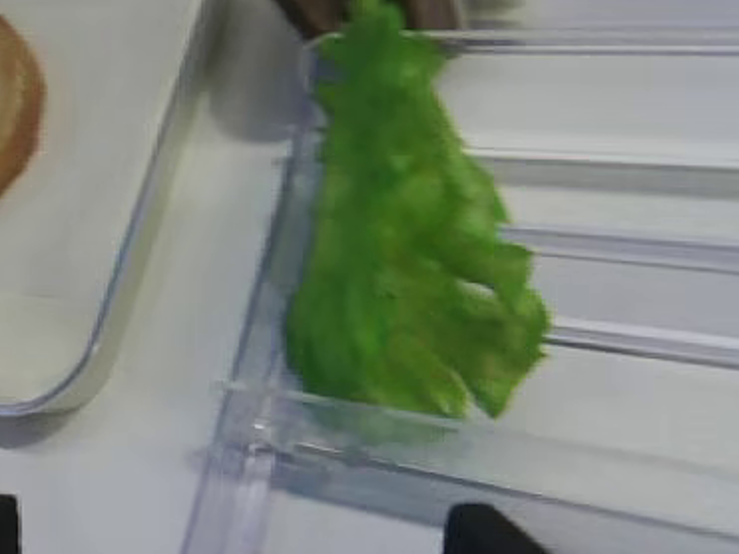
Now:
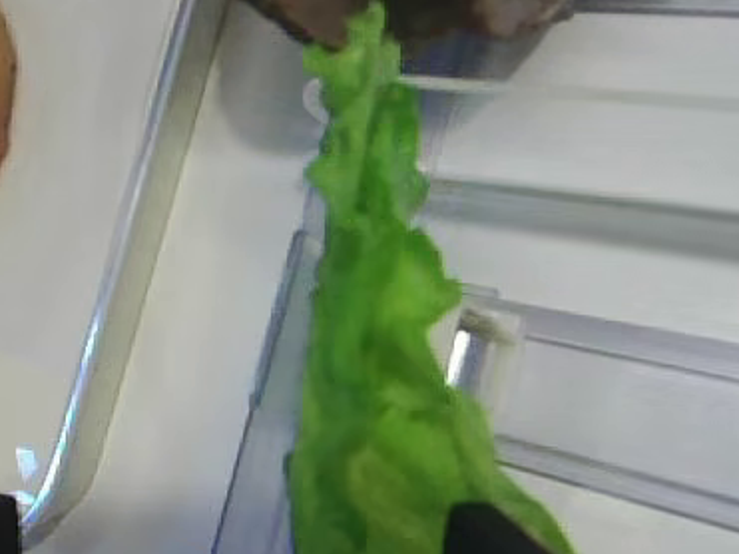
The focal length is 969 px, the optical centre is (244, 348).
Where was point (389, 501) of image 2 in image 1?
[386, 243]
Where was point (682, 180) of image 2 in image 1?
[538, 141]
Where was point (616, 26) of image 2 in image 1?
[491, 55]
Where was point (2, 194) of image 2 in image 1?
[29, 178]
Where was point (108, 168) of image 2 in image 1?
[122, 154]
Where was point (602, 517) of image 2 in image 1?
hidden
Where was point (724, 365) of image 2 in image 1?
[571, 248]
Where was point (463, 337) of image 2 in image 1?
hidden
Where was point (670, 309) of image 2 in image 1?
[535, 218]
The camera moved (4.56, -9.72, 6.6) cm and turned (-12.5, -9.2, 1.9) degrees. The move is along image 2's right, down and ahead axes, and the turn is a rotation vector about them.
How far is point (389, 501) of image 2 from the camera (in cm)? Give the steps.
Same point in image 1: (386, 243)
Lens distortion: small
With the camera's turn undone = (386, 243) rotated by (12.5, 9.2, -1.9) degrees = (555, 3)
Disparity in y = 3 − 501 = -498 px
Pixels from centre = 3 − 348 = -345 px
Depth = (focal length × move down − pixels from centre × move ahead) ÷ disparity = (969 × (-9.72) − (-345) × 6.6) ÷ (-498) = (-9418.68 − (-2277)) ÷ (-498) = -7141.68 ÷ (-498) = 14.3 cm
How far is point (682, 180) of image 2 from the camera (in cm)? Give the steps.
Same point in image 1: (538, 141)
Lens distortion: small
With the camera's turn undone = (538, 141) rotated by (12.5, 9.2, -1.9) degrees = (739, -133)
Disparity in y = -133 − 180 = -313 px
Pixels from centre = -133 − 348 = -481 px
Depth = (focal length × move down − pixels from centre × move ahead) ÷ disparity = (969 × (-9.72) − (-481) × 6.6) ÷ (-313) = (-9418.68 − (-3174.6)) ÷ (-313) = -6244.08 ÷ (-313) = 19.9 cm
